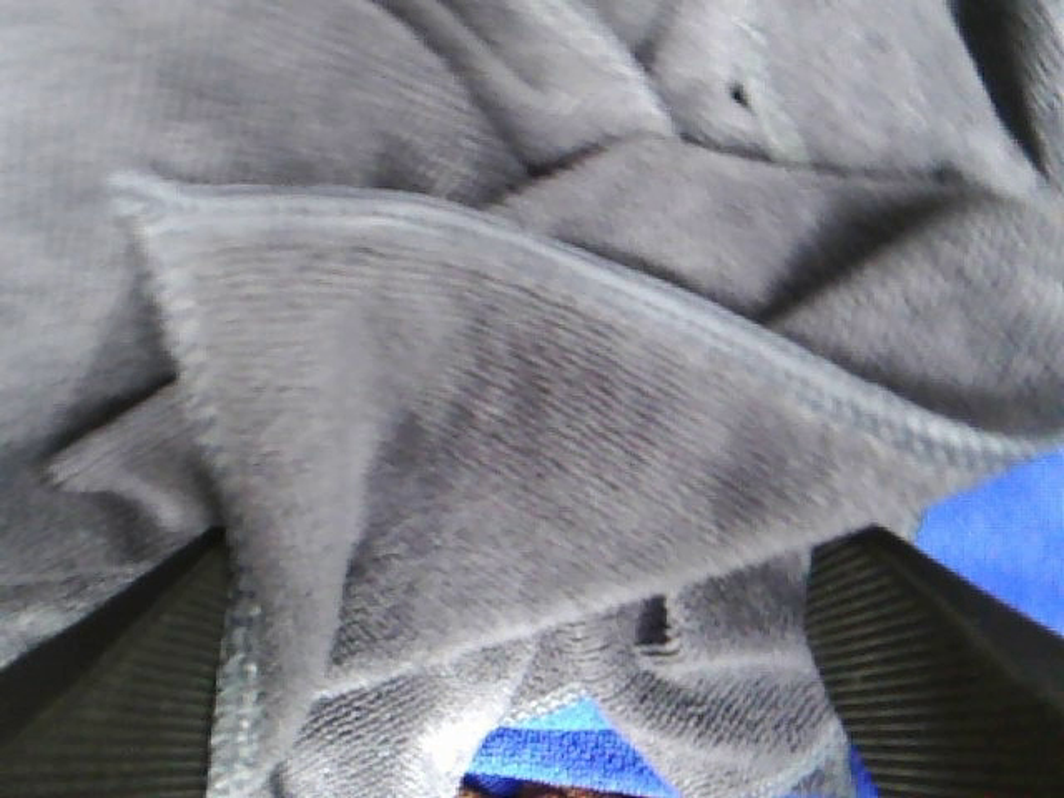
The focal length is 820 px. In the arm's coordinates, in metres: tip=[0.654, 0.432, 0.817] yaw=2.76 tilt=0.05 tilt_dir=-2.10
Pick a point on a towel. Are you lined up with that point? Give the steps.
Towel: at (499, 416)
Where the gripper would land: (528, 578)
Offset right in the picture ≈ -0.004 m
Offset up in the picture ≈ 0.027 m
Picture right, in the arm's axes = (cos(yaw), sin(yaw)) = (cos(2.76), sin(2.76)) = (-0.928, 0.372)
Picture up, in the arm's axes = (-sin(yaw), cos(yaw)) = (-0.372, -0.928)
Move = offset right × picture right + offset up × picture up = -0.004 × (-0.928, 0.372) + 0.027 × (-0.372, -0.928) = (-0.006, -0.027) m
New position = tip + move = (0.654, 0.432) + (-0.006, -0.027) = (0.648, 0.405) m
Length of the move = √((-0.006)² + (-0.027)²) = 0.028 m
Lined up (within 0.02 m)? 0.028 ≥ 0.02, so no
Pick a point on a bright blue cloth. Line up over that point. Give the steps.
Bright blue cloth: at (998, 531)
Where the gripper would land: (528, 578)
Offset right in the picture ≈ 0.085 m
Offset up in the picture ≈ -0.005 m, after correcting for the viewing angle (in raw pixels, the point is above the landing spot)
Picture right, in the arm's axes = (cos(yaw), sin(yaw)) = (cos(2.76), sin(2.76)) = (-0.928, 0.372)
Picture up, in the arm's axes = (-sin(yaw), cos(yaw)) = (-0.372, -0.928)
Move = offset right × picture right + offset up × picture up = 0.085 × (-0.928, 0.372) + (-0.005) × (-0.372, -0.928) = (-0.077, 0.036) m
New position = tip + move = (0.654, 0.432) + (-0.077, 0.036) = (0.577, 0.468) m
Length of the move = √((-0.077)² + 0.036²) = 0.085 m
Lined up before the move (within 0.02 m)? 0.085 ≥ 0.02, so no
